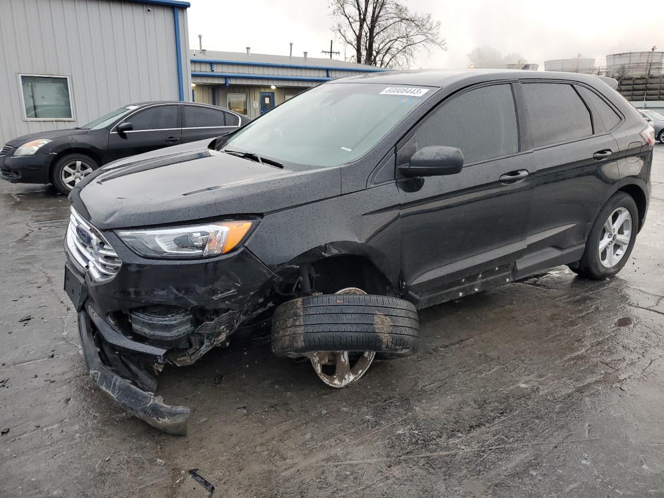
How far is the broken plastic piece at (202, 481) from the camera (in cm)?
225.2
